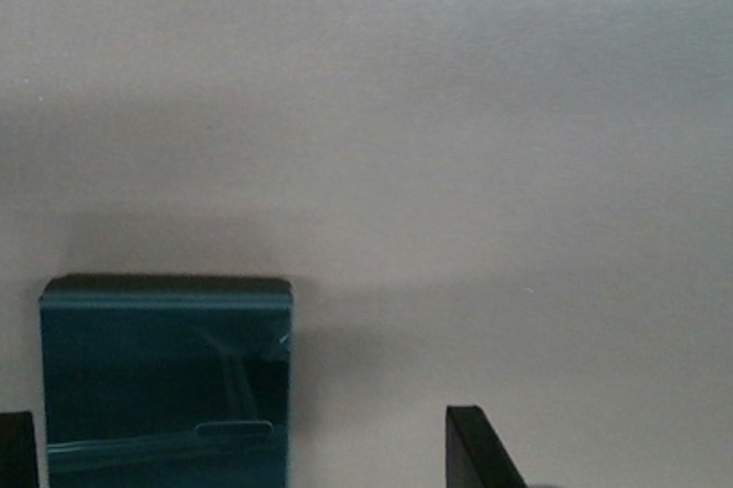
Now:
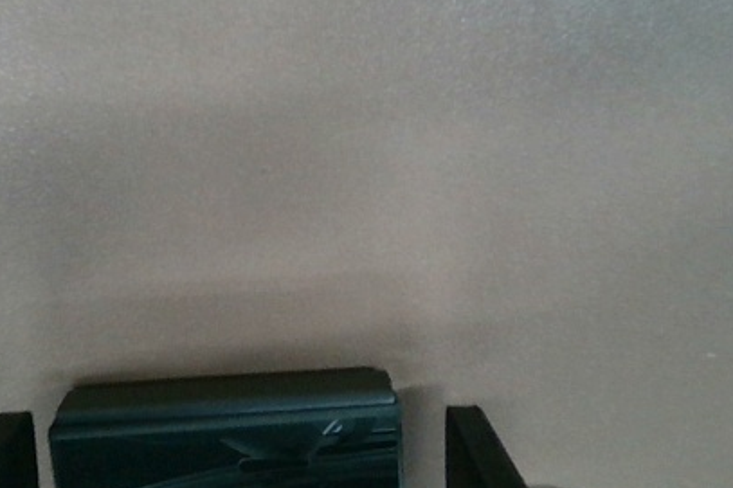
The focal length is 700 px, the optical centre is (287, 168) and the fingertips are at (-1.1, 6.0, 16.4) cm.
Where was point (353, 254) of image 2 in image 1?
[272, 194]
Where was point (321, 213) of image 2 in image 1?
[250, 162]
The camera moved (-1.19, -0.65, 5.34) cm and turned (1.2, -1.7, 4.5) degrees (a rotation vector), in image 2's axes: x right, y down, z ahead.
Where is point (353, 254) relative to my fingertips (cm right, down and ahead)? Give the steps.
Match in image 1: (272, 194)
Lens distortion: small
With the camera's turn undone = (272, 194) rotated by (-1.2, 1.7, -4.5) degrees = (295, 209)
Shift in x = 295 - 353 = -58 px
Pixels from centre = 295 - 287 = 8 px
Depth = (focal length · move right - pixels from centre · move ahead) / shift = (700 · (-1.19) - 8 · 5.34) / (-58) = (-833 - 42.72) / (-58) = -875.72 / (-58) = 15.1 cm
Right of the camera = (x - centre x) · depth / focal length = (353 - 287) · 15.1 / 700 = 1.4 cm
Down from the camera = (y - centre y) · depth / focal length = (254 - 168) · 15.1 / 700 = 1.9 cm
From the fingertips = (right, down, depth) - fingertips = (1.4, 1.9, 15.1) - (-1.1, 6.0, 16.4) = (2.5, -4.1, -1.3) cm
Between the fingers? no
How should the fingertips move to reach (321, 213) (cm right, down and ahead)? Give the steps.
Match in image 1: (250, 162)
Lens distortion: small
With the camera's turn undone = (250, 162) rotated by (-1.2, 1.7, -4.5) degrees = (271, 179)
Shift in x = 271 - 321 = -50 px
Pixels from centre = 271 - 287 = -16 px
Depth = (focal length · move right - pixels from centre · move ahead) / shift = (700 · (-1.19) - (-16) · 5.34) / (-50) = (-833 - (-85.44)) / (-50) = -747.56 / (-50) = 15.0 cm
Right of the camera = (x - centre x) · depth / focal length = (321 - 287) · 15.0 / 700 = 0.7 cm
Down from the camera = (y - centre y) · depth / focal length = (213 - 168) · 15.0 / 700 = 1.0 cm
From the fingertips = (right, down, depth) - fingertips = (0.7, 1.0, 15.0) - (-1.1, 6.0, 16.4) = (1.8, -5.0, -1.4) cm
Between the fingers? no
